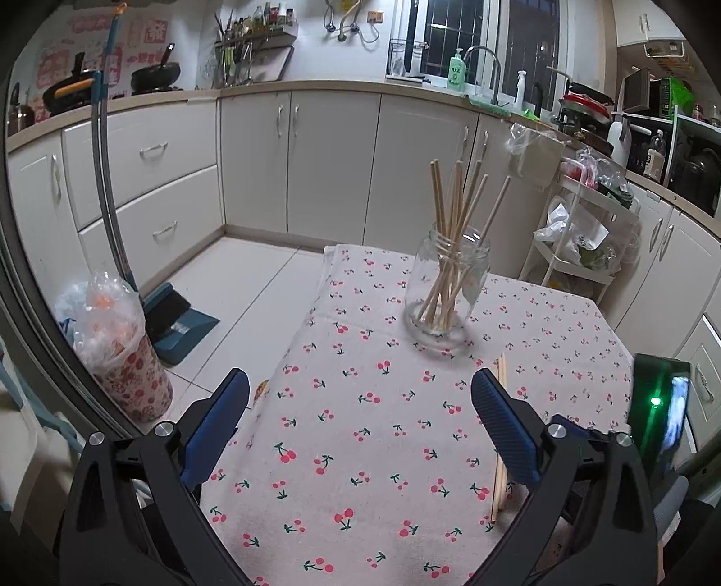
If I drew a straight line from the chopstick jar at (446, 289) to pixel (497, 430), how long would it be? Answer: 212 millimetres
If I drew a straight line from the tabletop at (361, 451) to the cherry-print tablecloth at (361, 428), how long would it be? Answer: 21 millimetres
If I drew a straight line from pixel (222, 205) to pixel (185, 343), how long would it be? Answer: 828 millimetres
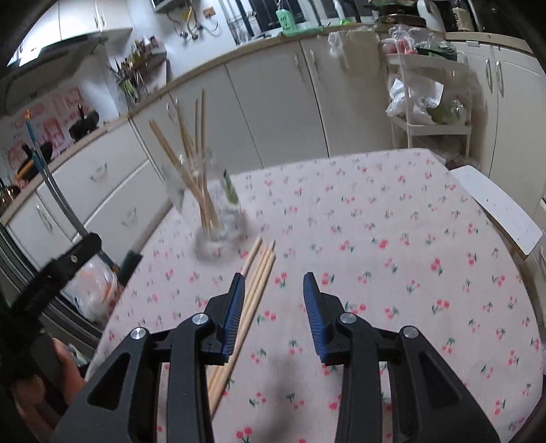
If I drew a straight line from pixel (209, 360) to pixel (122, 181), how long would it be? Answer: 1327 millimetres
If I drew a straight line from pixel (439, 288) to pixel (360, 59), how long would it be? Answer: 854 millimetres
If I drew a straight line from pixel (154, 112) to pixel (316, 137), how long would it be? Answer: 953 millimetres
